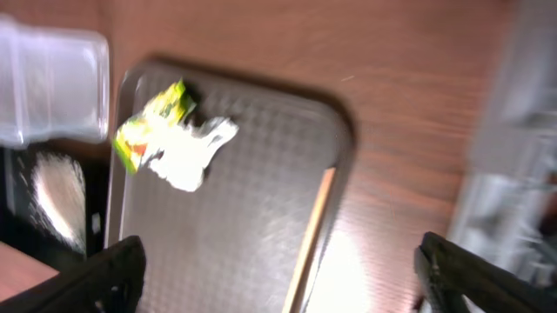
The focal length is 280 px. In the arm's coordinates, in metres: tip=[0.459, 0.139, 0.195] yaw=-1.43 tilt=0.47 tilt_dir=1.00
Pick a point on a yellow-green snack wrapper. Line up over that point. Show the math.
Yellow-green snack wrapper: pixel (171, 105)
Spot straight below the gripper: (349, 166)
Gap right in the image ~ -0.208 m
Gap up in the image ~ 0.062 m
Image right, in the arm's axes = (cos(yaw), sin(yaw)) = (cos(-1.43), sin(-1.43)) = (0.140, -0.990)
Image up, in the arm's axes = (-sin(yaw), cos(yaw)) = (0.990, 0.140)
Move = gap right * image right + gap up * image up = -0.208 * (0.140, -0.990) + 0.062 * (0.990, 0.140) = (0.032, 0.215) m
New position = tip + move = (0.459, 0.139) + (0.032, 0.215) = (0.491, 0.354) m
Distance to move = sqrt(0.032**2 + 0.215**2) = 0.217 m
Lined up already (within 0.02 m)? 0.217 >= 0.02, so no
